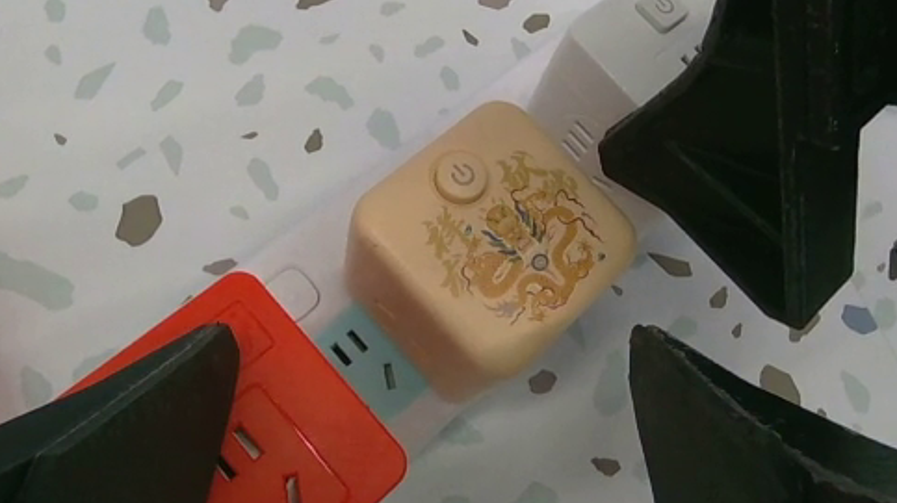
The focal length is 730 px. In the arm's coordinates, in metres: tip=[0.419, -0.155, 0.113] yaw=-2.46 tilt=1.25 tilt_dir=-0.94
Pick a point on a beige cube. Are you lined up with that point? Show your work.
Beige cube: pixel (485, 244)
Going straight down, the gripper lands at: (401, 399)
Error right in the image ≈ 0.013 m
Error up in the image ≈ 0.028 m
Image right, in the arm's axes = (cos(yaw), sin(yaw)) = (cos(-2.46), sin(-2.46)) = (-0.777, -0.630)
Image up, in the arm's axes = (-sin(yaw), cos(yaw)) = (0.630, -0.777)
Move = error right × image right + error up × image up = 0.013 × (-0.777, -0.630) + 0.028 × (0.630, -0.777) = (0.008, -0.030) m
New position = tip + move = (0.419, -0.155) + (0.008, -0.030) = (0.427, -0.185) m
Length of the move = √(0.008² + (-0.030)²) = 0.031 m
Lined up (within 0.02 m)? 0.031 ≥ 0.02, so no
